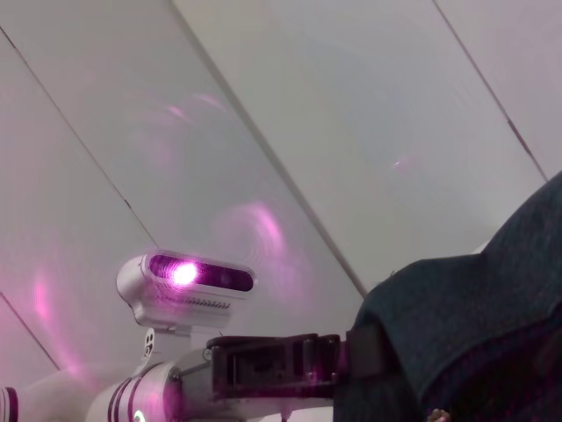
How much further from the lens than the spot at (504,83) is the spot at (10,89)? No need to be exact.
That's about 0.7 m.
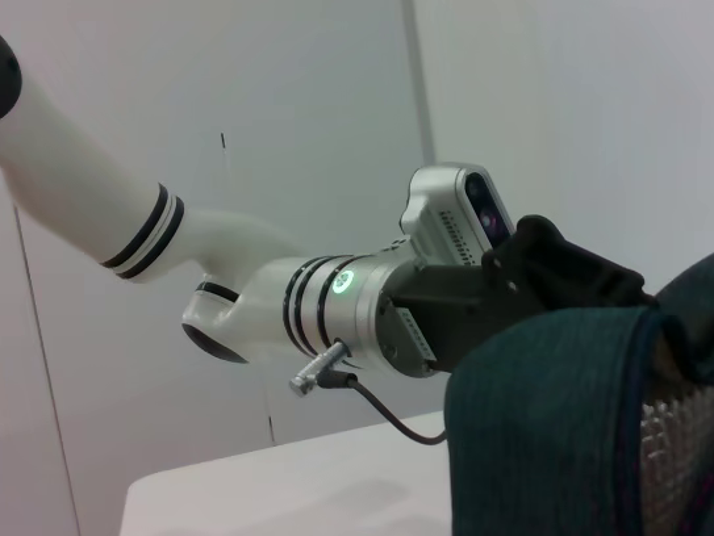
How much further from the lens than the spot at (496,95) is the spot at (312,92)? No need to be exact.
That's about 0.3 m.
